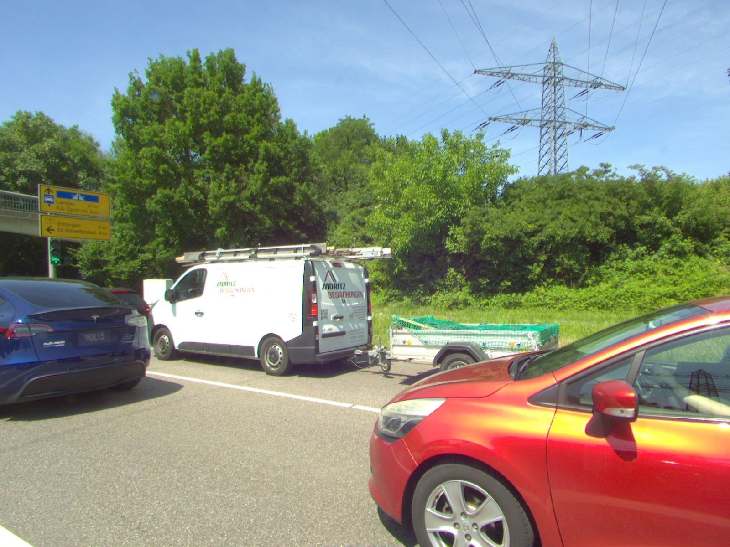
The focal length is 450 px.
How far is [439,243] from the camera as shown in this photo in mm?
19936

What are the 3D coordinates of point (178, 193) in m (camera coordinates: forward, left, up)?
(23.46, 9.60, 3.96)

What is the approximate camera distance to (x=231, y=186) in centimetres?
2279

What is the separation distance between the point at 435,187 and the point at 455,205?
112cm

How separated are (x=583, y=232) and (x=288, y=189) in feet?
52.9

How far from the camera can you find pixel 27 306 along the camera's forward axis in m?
5.19

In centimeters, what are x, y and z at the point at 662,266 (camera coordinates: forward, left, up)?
(1628, -1105, 24)

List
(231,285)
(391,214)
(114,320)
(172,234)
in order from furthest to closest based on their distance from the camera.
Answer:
(172,234) → (391,214) → (231,285) → (114,320)

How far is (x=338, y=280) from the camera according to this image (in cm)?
782

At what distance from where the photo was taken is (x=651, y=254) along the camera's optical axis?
17.6m

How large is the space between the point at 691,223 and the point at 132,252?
3157 centimetres

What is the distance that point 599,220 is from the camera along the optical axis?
1590cm

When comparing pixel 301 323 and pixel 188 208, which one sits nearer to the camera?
pixel 301 323

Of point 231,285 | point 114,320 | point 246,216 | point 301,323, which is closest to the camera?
point 114,320

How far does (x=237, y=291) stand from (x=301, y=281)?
4.81ft

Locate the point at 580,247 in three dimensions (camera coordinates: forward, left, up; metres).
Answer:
(17.33, -8.44, 0.99)

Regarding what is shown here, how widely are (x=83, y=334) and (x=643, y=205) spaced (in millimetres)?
19606

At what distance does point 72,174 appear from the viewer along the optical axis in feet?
117

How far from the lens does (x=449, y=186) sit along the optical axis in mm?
18818

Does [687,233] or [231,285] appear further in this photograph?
[687,233]

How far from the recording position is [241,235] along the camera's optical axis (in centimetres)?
2374

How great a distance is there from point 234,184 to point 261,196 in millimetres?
1838

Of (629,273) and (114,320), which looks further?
(629,273)
